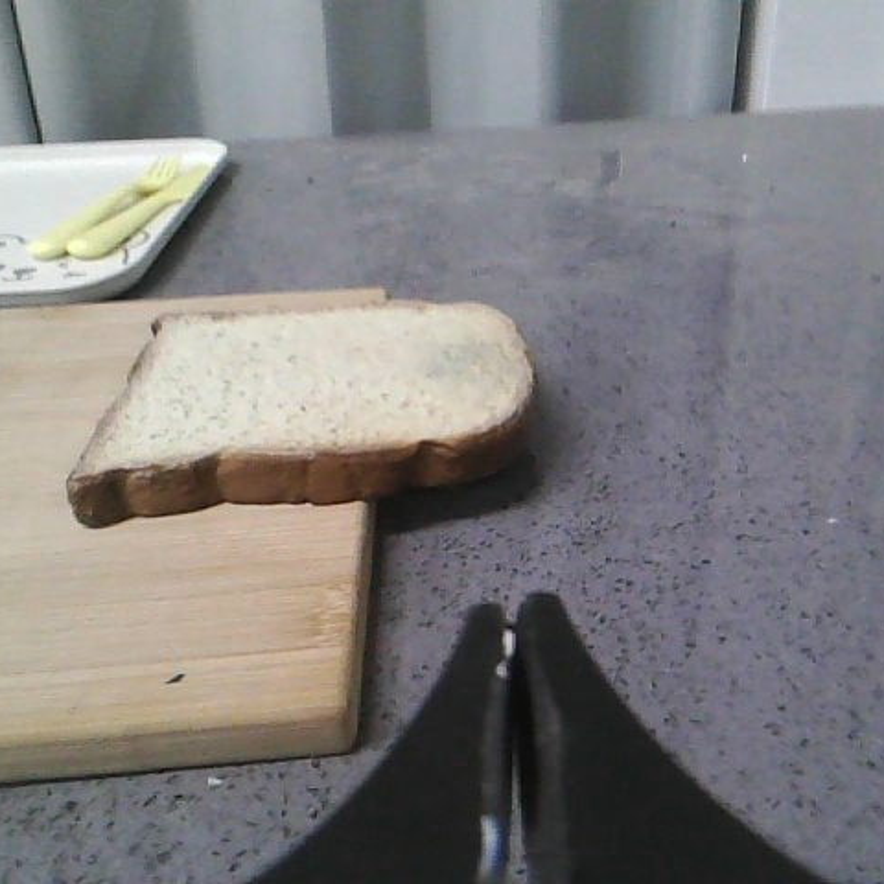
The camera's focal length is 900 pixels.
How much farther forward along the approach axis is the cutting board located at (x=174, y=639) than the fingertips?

Roughly 0.10 m.

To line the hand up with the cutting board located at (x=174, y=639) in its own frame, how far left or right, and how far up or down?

Left 0.09 m and down 0.06 m.

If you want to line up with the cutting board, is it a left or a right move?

Left.

